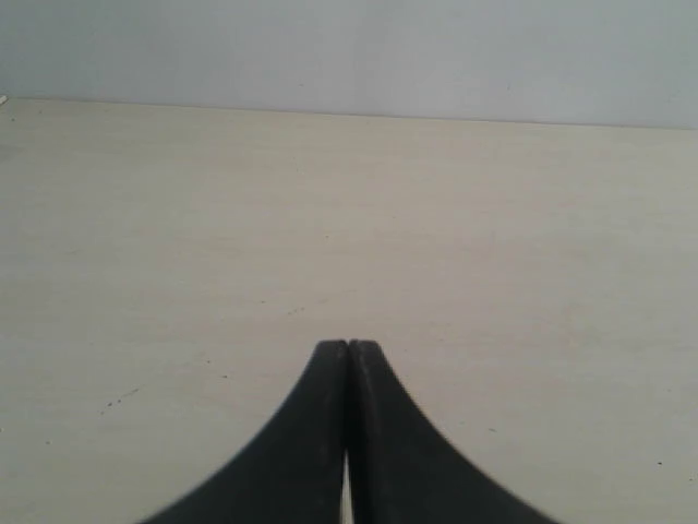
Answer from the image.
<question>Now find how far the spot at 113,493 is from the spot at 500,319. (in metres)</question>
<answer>roughly 0.261 m</answer>
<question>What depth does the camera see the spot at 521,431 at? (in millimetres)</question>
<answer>roughly 309 mm</answer>
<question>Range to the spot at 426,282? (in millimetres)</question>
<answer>roughly 410 mm</answer>
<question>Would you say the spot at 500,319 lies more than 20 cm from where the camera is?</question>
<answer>yes</answer>
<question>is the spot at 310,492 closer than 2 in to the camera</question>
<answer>no</answer>
